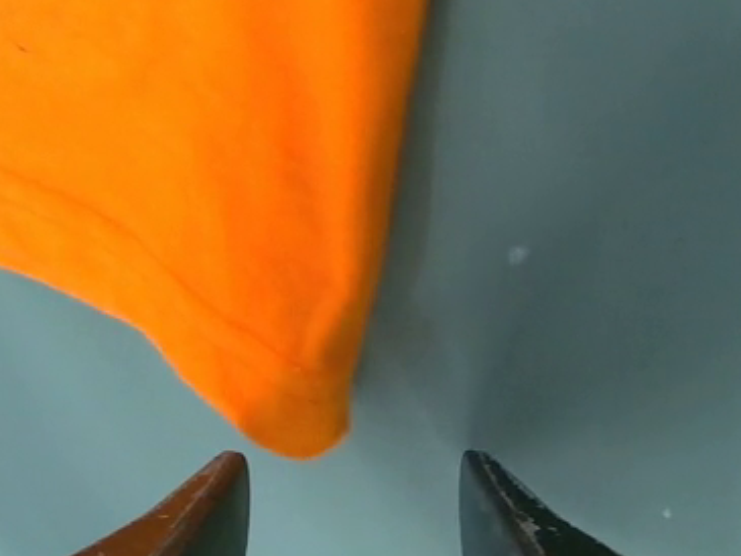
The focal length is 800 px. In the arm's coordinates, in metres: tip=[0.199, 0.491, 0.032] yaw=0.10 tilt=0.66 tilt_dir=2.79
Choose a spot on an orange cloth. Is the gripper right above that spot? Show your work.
Orange cloth: pixel (122, 78)
Going straight down, the gripper lands at: (399, 422)
Gap right in the picture ≈ -0.055 m
Gap up in the picture ≈ 0.061 m
Picture right, in the arm's axes = (cos(yaw), sin(yaw)) = (cos(0.10), sin(0.10)) = (0.995, 0.100)
Picture up, in the arm's axes = (-sin(yaw), cos(yaw)) = (-0.100, 0.995)
Move = gap right · picture right + gap up · picture up = -0.055 · (0.995, 0.100) + 0.061 · (-0.100, 0.995) = (-0.061, 0.055) m
Goal = tip + move = (0.199, 0.491) + (-0.061, 0.055) = (0.138, 0.546) m
Length of the move = √((-0.061)² + 0.055²) = 0.082 m
Lined up (within 0.02 m)? 0.082 ≥ 0.02, so no
